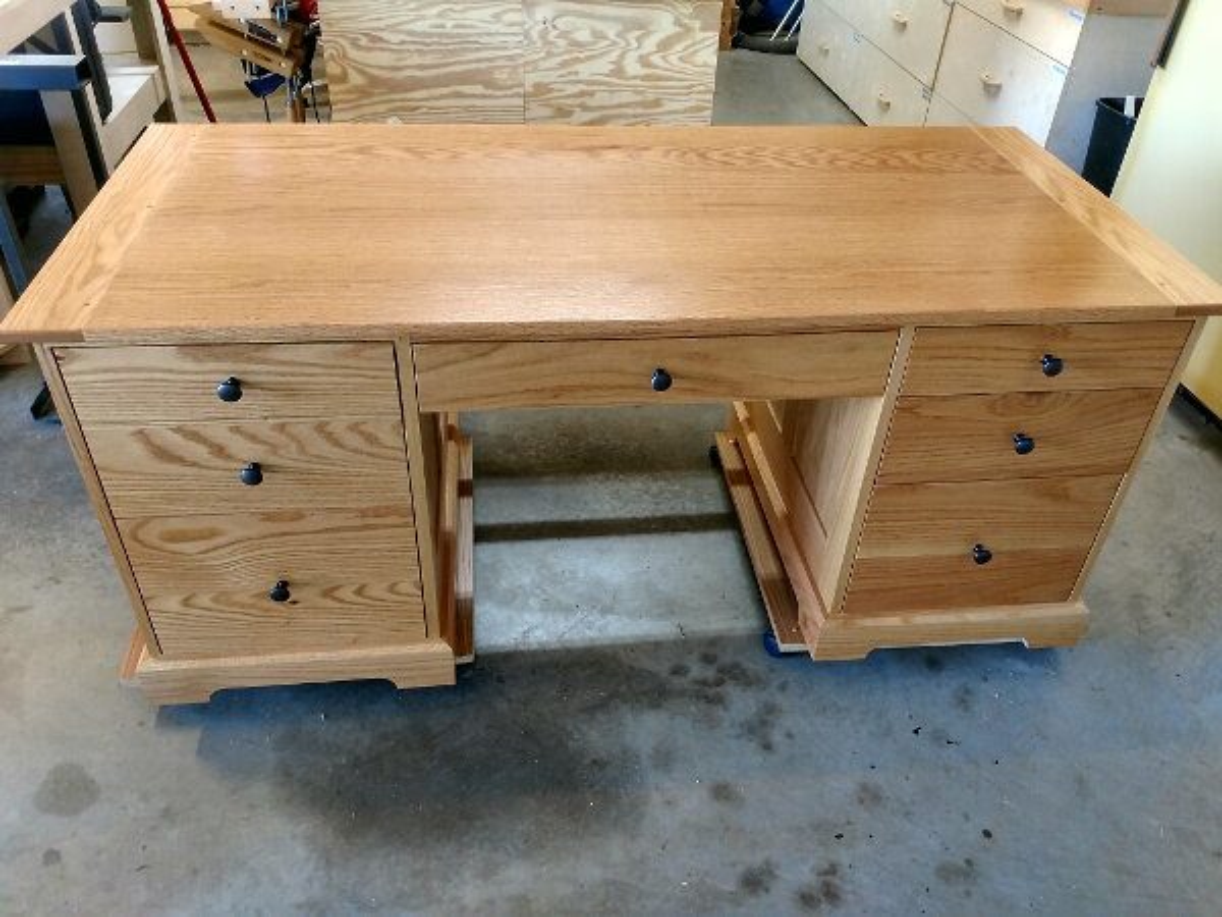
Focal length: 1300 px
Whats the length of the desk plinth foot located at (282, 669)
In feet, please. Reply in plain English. 1.7 feet end to end.
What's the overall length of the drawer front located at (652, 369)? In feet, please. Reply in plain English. Roughly 2.1 feet at its longest.
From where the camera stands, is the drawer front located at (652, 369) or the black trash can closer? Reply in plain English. The drawer front.
